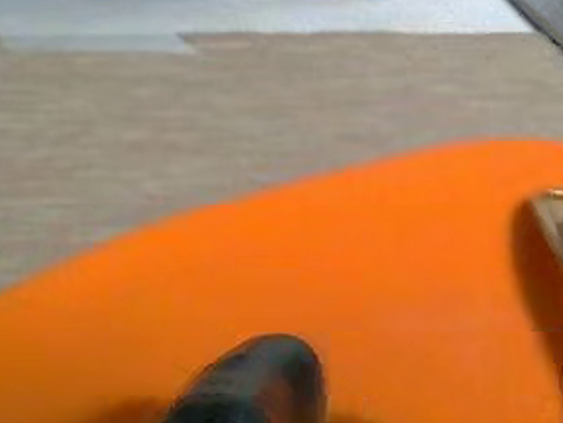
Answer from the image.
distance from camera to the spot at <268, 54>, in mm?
Around 307mm

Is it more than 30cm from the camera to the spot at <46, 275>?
No

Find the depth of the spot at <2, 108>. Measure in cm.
Around 26.6cm

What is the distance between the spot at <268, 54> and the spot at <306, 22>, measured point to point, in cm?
Around 4.4cm

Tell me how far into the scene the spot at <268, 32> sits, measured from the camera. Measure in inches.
Around 12.8in

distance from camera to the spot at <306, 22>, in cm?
Around 34.3cm

